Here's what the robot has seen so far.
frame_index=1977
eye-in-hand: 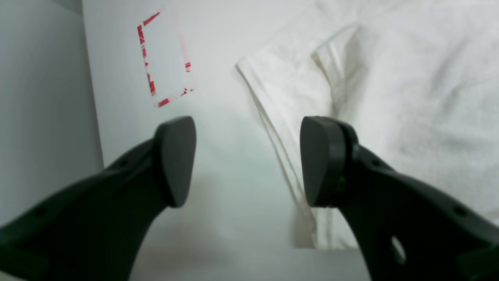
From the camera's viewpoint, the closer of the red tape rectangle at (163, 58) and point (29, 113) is the red tape rectangle at (163, 58).
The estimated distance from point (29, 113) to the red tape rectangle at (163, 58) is 39 centimetres.
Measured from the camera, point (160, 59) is 33 centimetres away.
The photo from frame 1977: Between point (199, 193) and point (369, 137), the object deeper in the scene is point (199, 193).
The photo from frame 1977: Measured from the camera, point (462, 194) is 16 centimetres away.
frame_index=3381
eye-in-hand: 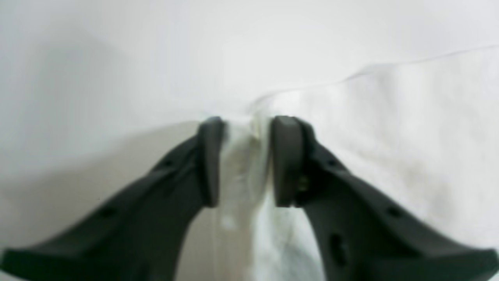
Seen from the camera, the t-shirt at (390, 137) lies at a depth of 11 centimetres.
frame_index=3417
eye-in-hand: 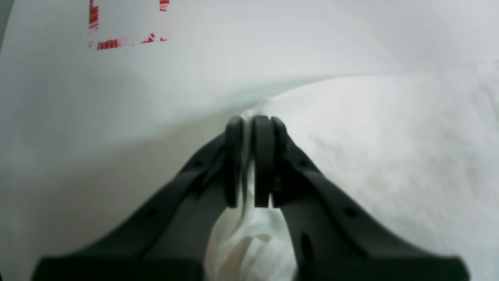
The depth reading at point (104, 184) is 19 centimetres.
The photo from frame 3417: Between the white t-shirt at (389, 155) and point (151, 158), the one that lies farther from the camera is point (151, 158).
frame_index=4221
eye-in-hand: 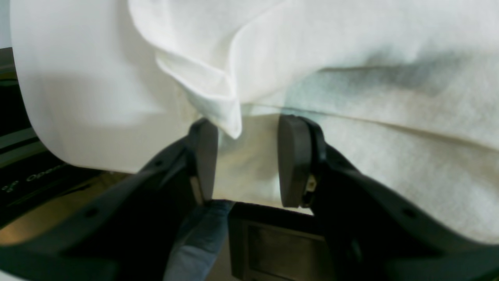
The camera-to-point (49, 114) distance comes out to 20 centimetres.
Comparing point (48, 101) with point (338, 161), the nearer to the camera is point (338, 161).
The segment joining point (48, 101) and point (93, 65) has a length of 8 centimetres.
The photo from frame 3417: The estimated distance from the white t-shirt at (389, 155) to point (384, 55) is 8 centimetres.
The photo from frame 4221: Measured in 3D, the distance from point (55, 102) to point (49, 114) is 2 centimetres.
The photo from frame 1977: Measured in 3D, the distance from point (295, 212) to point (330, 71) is 15 centimetres.
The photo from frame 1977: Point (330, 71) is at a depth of 22 centimetres.
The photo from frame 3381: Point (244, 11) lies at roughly 12 centimetres from the camera.
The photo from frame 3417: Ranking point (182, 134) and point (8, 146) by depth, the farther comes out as point (8, 146).
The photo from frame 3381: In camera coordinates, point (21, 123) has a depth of 13 centimetres.
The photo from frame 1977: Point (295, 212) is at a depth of 22 centimetres.
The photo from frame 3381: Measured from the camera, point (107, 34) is 12 centimetres away.
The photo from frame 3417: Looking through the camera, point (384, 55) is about 16 centimetres away.
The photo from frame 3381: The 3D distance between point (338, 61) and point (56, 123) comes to 17 centimetres.
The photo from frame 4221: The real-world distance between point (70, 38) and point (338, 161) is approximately 21 centimetres.
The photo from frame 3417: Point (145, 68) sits 19 centimetres from the camera.
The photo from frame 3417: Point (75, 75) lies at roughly 20 centimetres from the camera.
